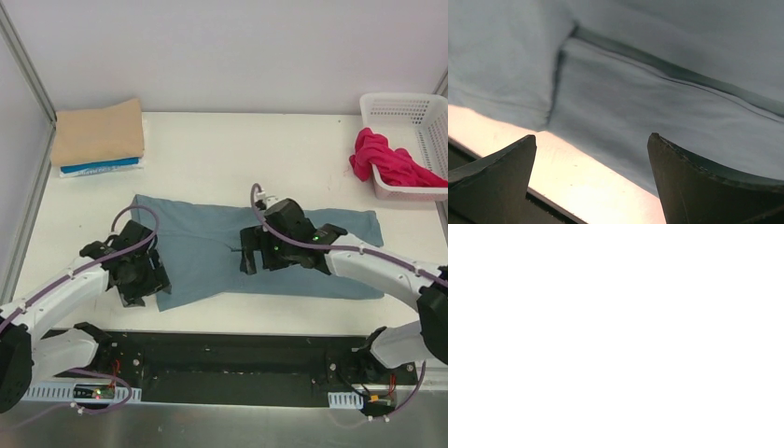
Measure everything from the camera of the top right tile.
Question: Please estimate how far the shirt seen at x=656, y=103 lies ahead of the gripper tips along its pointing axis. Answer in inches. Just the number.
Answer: 1.6

